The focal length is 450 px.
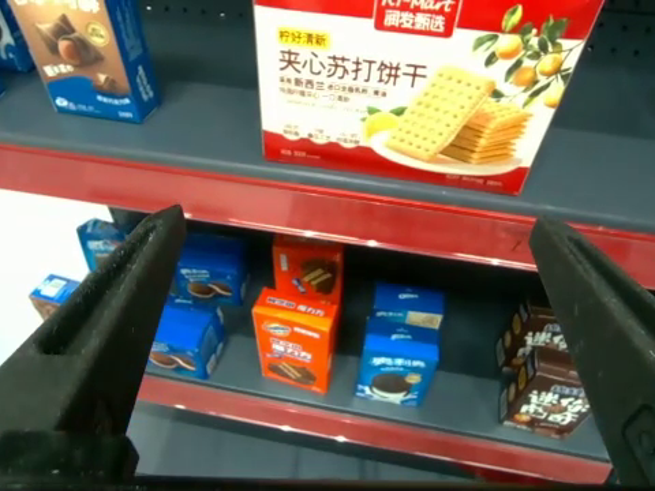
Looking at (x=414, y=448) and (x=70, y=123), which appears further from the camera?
(x=414, y=448)

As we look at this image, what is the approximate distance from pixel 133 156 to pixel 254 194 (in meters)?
0.103

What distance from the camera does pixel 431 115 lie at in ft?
0.990

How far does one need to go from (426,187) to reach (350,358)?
0.403m

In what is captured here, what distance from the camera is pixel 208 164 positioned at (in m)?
0.348

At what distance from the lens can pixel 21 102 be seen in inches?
15.82

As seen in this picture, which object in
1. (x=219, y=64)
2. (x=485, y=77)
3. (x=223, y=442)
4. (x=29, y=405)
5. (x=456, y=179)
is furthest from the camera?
(x=223, y=442)

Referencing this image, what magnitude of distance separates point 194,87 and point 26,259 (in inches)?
23.70

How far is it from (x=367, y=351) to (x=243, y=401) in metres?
0.203

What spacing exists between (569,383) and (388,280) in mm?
342

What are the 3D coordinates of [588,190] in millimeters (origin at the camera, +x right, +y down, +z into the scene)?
(199, -42, 342)

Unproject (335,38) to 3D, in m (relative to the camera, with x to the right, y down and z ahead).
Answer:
(0.005, -0.129, 0.279)

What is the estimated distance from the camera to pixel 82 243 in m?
0.721

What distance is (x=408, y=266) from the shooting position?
2.608 ft

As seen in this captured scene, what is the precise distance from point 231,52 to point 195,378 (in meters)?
0.427

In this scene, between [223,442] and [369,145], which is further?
[223,442]

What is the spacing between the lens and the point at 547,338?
0.605 metres

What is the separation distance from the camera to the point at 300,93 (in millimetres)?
309

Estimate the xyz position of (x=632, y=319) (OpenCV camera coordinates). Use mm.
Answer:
(60, 15, 88)

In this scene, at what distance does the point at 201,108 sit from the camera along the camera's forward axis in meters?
0.407

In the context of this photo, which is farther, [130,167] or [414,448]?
[414,448]

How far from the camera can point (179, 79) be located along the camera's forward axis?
44.4cm

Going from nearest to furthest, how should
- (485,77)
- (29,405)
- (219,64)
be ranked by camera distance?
1. (29,405)
2. (485,77)
3. (219,64)
